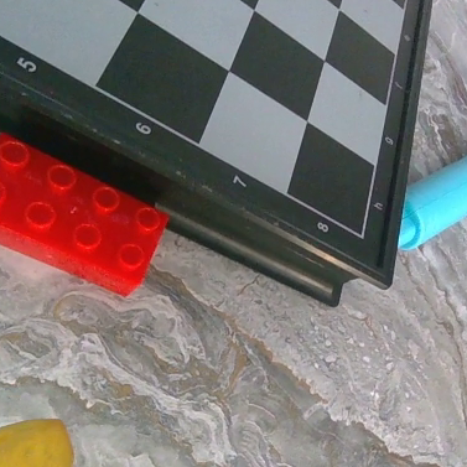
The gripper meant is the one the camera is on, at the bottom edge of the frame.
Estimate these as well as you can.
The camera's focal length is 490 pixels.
side offset from the fingertips to the red toy brick at (x=61, y=212) ... left 9 centimetres
Image up/down needed from the gripper axis for the red toy brick at (x=61, y=212) ... up
gripper advance to level with the red toy brick at (x=61, y=212) ... 9 centimetres
